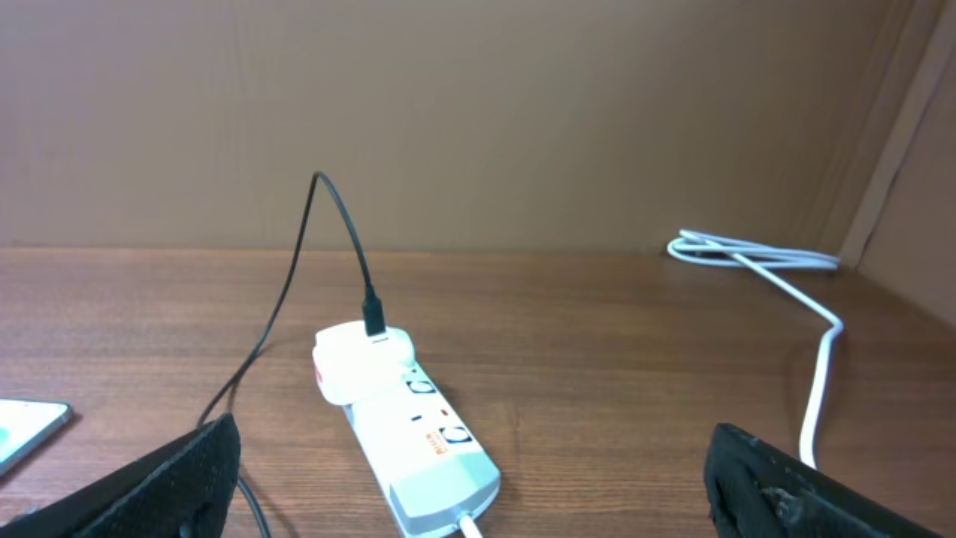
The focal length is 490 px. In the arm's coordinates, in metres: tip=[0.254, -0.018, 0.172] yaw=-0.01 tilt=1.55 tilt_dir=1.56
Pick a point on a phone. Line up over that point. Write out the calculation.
Phone: pixel (32, 419)
Spot straight below the gripper: below the image
Offset right in the image ≈ -0.305 m
Offset up in the image ≈ 0.187 m
Image right, in the arm's axes = (cos(yaw), sin(yaw)) = (cos(-0.01), sin(-0.01)) = (1.000, -0.010)
Image up, in the arm's axes = (-sin(yaw), cos(yaw)) = (0.010, 1.000)
Move = offset right × image right + offset up × image up = -0.305 × (1.000, -0.010) + 0.187 × (0.010, 1.000) = (-0.303, 0.190) m
New position = tip + move = (0.254, -0.018) + (-0.303, 0.190) = (-0.049, 0.172) m
Distance to move = √((-0.303)² + 0.190²) = 0.358 m
Lined up to begin with (within 0.02 m)? 0.358 ≥ 0.02, so no
